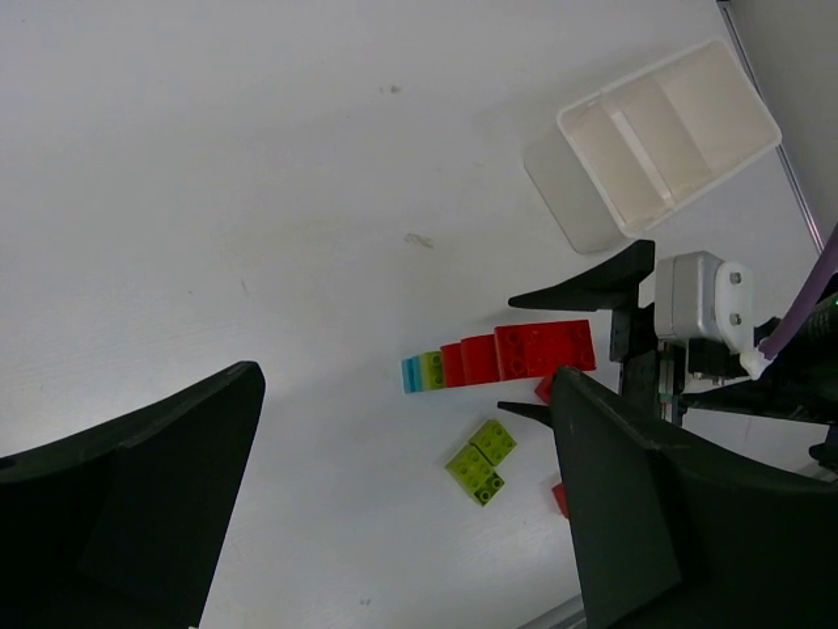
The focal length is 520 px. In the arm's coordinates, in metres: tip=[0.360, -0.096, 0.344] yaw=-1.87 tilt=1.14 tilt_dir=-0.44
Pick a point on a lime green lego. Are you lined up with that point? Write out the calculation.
Lime green lego: at (492, 439)
Where the gripper would land if lowered vertically: (303, 420)
Error right in the image ≈ 0.175 m
Error up in the image ≈ -0.014 m
Image right, in the arm's axes = (cos(yaw), sin(yaw)) = (cos(-1.87), sin(-1.87)) = (-0.295, -0.956)
Image up, in the arm's axes = (-sin(yaw), cos(yaw)) = (0.956, -0.295)
Move = error right * image right + error up * image up = 0.175 * (-0.295, -0.956) + (-0.014) * (0.956, -0.295) = (-0.065, -0.163) m
Goal = tip + move = (0.360, -0.096) + (-0.065, -0.163) = (0.295, -0.259) m
Length of the move = sqrt((-0.065)^2 + (-0.163)^2) = 0.175 m
Lined up (within 0.02 m)? 0.175 >= 0.02, so no
